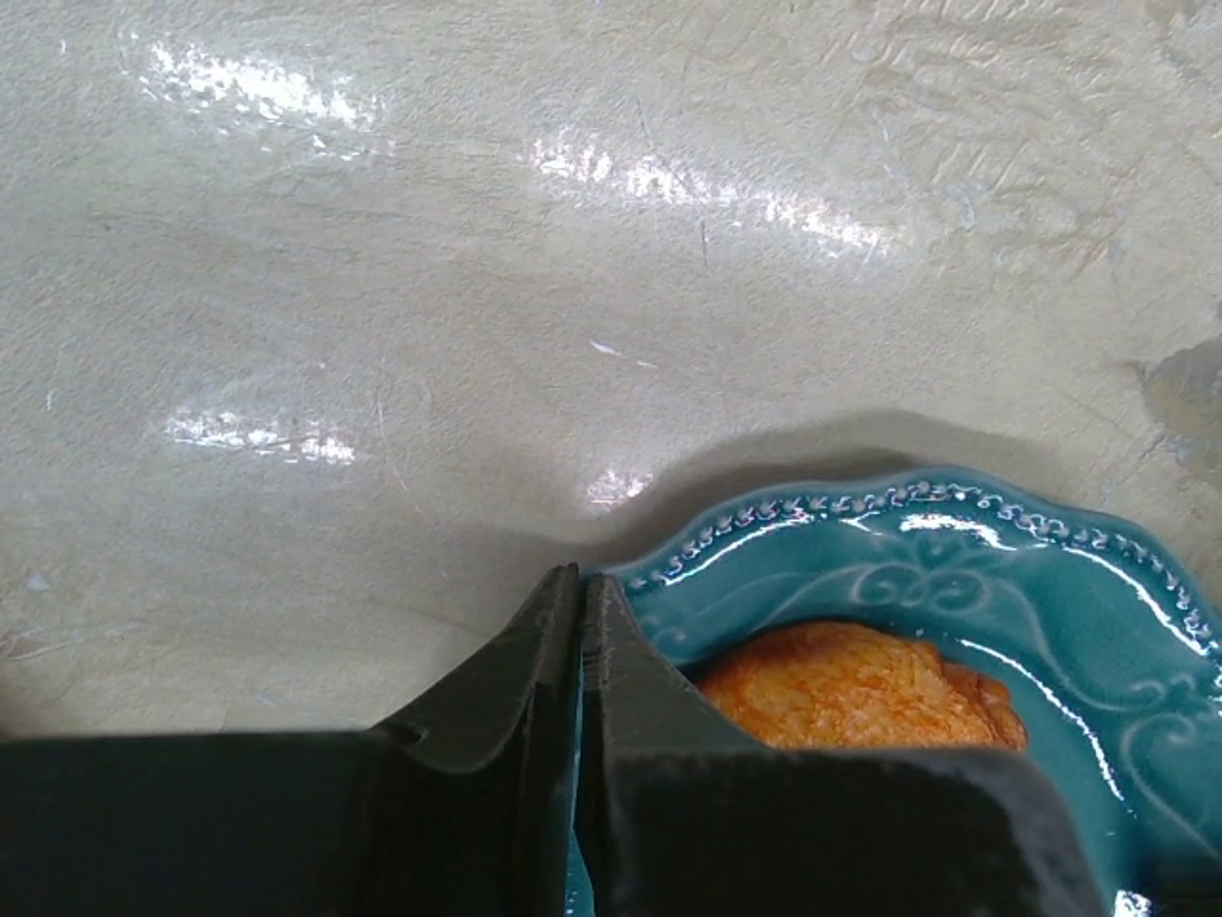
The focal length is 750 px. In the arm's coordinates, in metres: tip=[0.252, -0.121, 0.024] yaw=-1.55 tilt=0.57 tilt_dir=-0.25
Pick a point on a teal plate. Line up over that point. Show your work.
Teal plate: at (1066, 602)
Where the gripper would land: (572, 552)
Offset right in the picture ≈ 0.105 m
Offset up in the picture ≈ -0.008 m
Picture right, in the arm's axes = (cos(yaw), sin(yaw)) = (cos(-1.55), sin(-1.55)) = (0.021, -1.000)
Picture up, in the arm's axes = (-sin(yaw), cos(yaw)) = (1.000, 0.021)
Move = offset right × picture right + offset up × picture up = 0.105 × (0.021, -1.000) + (-0.008) × (1.000, 0.021) = (-0.006, -0.105) m
Goal = tip + move = (0.252, -0.121) + (-0.006, -0.105) = (0.246, -0.226) m
Distance to move = √((-0.006)² + (-0.105)²) = 0.105 m
Lined up before moving (within 0.02 m)? 0.105 ≥ 0.02, so no
